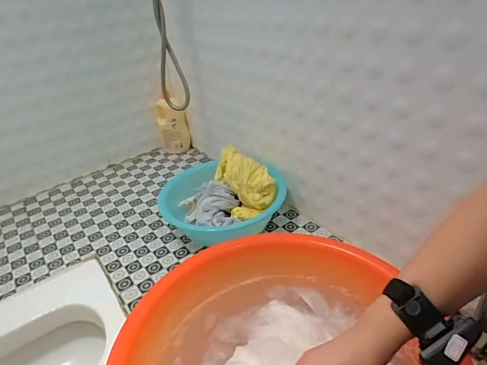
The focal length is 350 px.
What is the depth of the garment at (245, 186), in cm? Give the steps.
Edge pixels: (235, 147), (235, 218)
Physical size ≈ 17.3 cm
Size in the image = 218 - 147 = 71 px
Depth = focal length · physical size / size in the image = 350 · 17.3 / 71 = 85.3 cm
